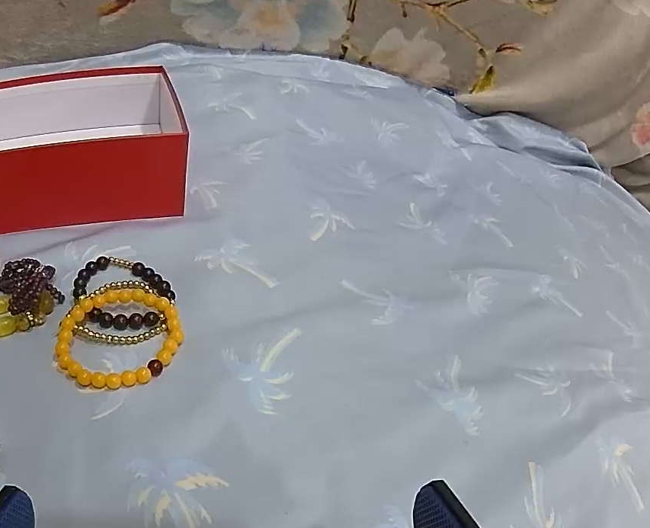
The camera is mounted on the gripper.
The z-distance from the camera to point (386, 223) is 38.0 cm.
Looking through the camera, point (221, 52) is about 58.8 cm away.
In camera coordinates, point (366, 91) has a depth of 58.0 cm.
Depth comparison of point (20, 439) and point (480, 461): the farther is point (480, 461).
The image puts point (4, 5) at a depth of 43.5 cm.
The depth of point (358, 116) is 52.9 cm.
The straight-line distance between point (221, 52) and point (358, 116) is 21.5 cm.
